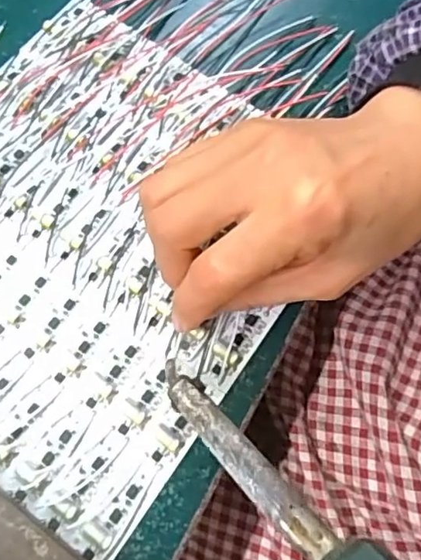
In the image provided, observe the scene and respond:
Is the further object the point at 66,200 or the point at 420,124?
the point at 66,200

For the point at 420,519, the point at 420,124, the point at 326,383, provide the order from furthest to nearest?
the point at 326,383 > the point at 420,519 > the point at 420,124

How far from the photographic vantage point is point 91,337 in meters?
0.256

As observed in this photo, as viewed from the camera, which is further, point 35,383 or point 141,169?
point 141,169

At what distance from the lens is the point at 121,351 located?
0.843 feet

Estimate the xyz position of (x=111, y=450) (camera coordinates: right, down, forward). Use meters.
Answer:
(-0.043, 0.072, 0.243)

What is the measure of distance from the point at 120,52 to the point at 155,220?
0.459ft

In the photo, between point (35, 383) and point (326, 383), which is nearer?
point (35, 383)

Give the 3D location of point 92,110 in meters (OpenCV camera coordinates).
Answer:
(-0.064, -0.092, 0.293)

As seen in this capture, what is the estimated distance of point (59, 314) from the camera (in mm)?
257

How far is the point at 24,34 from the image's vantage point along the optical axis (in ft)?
1.016

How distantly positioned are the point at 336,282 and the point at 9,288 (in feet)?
0.476

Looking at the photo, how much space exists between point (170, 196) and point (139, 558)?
14.5cm

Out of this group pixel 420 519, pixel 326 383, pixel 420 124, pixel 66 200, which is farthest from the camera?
pixel 326 383

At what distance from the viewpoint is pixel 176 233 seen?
217 millimetres

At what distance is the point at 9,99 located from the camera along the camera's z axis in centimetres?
28.4

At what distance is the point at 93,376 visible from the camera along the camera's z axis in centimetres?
25.0

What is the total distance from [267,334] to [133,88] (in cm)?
14.8

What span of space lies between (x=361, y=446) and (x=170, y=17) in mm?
277

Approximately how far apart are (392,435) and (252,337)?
111 mm

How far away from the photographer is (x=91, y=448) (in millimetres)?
241

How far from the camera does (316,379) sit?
381 mm

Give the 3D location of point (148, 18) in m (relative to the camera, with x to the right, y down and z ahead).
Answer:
(-0.037, -0.153, 0.320)
